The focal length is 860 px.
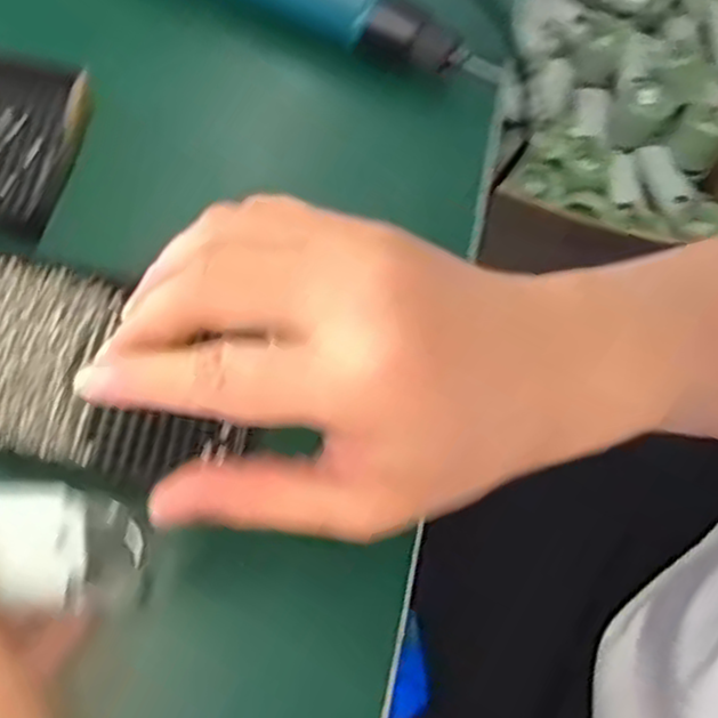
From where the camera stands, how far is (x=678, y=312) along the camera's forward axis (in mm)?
362

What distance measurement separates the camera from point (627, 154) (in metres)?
1.222

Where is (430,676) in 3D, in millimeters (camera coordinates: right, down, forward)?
(40, 203, 580)

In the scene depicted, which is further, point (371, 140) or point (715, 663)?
point (371, 140)

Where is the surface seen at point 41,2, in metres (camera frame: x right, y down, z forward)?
(-0.187, -0.210, 0.474)

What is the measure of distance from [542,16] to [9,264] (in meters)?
1.085

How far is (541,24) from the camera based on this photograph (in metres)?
1.261

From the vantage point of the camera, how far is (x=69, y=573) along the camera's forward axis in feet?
0.914

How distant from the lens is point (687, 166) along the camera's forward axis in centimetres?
123.3

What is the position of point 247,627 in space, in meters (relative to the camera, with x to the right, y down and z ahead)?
(-0.051, 0.116, 0.376)

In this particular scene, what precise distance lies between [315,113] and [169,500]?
29.7 centimetres

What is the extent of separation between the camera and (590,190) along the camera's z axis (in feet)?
3.870

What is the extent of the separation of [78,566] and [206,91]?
0.318 meters

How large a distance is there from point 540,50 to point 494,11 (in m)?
0.784

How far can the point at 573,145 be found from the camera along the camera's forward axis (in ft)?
3.936

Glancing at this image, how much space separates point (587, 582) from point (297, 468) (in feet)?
1.212

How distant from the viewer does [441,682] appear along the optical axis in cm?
58.0

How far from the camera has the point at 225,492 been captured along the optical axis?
0.275 meters

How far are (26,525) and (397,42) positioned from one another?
1.025ft
